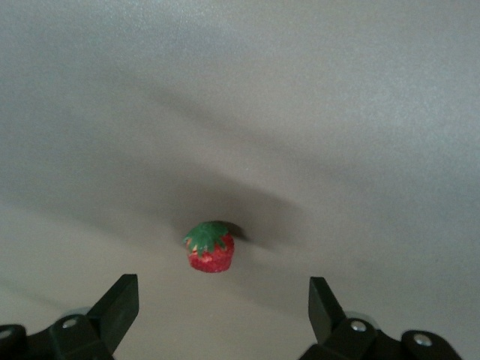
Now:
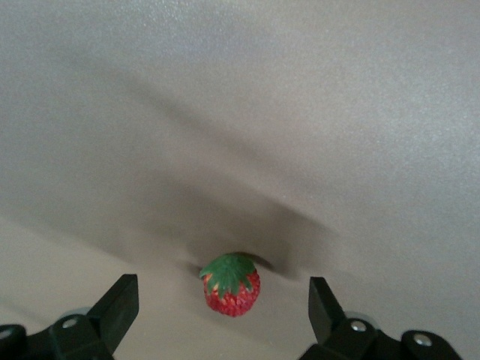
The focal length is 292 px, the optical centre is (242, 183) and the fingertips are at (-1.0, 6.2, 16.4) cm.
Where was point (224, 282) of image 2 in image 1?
[201, 243]
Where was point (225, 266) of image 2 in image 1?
[202, 231]
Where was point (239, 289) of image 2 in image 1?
[214, 248]
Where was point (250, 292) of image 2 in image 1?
[224, 251]
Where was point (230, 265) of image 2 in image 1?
[206, 229]
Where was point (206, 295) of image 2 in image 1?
[188, 256]
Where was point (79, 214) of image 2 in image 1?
[76, 200]
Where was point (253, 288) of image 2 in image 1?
[227, 247]
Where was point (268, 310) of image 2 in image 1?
[247, 270]
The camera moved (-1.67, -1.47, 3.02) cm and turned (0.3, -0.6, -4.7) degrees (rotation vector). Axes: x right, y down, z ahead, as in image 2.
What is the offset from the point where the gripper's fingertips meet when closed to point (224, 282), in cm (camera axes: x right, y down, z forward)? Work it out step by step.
Match in image 1: (201, 243)
Lens distortion: small
Corrected for the turn = (201, 243) rotated by (-0.3, 0.6, 4.7) degrees = (199, 241)
Shift in y = 241 - 282 = -41 px
Pixels from centre = 241 - 183 = 58 px
Depth = (focal length * move down - pixels from centre * move ahead) / shift = (292 * (-1.47) - 58 * 3.02) / (-41) = (-429.24 - 175.16) / (-41) = -604.4 / (-41) = 14.7 cm
Right of the camera = (x - centre x) * depth / focal length = (224 - 242) * 14.7 / 292 = -0.9 cm
Down from the camera = (y - centre y) * depth / focal length = (282 - 183) * 14.7 / 292 = 5.0 cm
From the fingertips = (right, down, depth) - fingertips = (-0.9, 5.0, 14.7) - (-1.0, 6.2, 16.4) = (0.1, -1.2, -1.7) cm
Between the fingers? maybe
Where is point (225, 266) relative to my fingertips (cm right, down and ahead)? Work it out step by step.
Match in image 1: (202, 231)
Lens distortion: small
Corrected for the turn = (202, 231) rotated by (-0.3, 0.6, 4.7) degrees = (201, 229)
Shift in y = 229 - 266 = -37 px
Pixels from centre = 229 - 183 = 46 px
Depth = (focal length * move down - pixels from centre * move ahead) / shift = (292 * (-1.47) - 46 * 3.02) / (-37) = (-429.24 - 138.92) / (-37) = -568.16 / (-37) = 15.4 cm
Right of the camera = (x - centre x) * depth / focal length = (225 - 242) * 15.4 / 292 = -0.9 cm
Down from the camera = (y - centre y) * depth / focal length = (266 - 183) * 15.4 / 292 = 4.4 cm
From the fingertips = (right, down, depth) - fingertips = (-0.9, 4.4, 15.4) - (-1.0, 6.2, 16.4) = (0.1, -1.8, -1.0) cm
Between the fingers? no
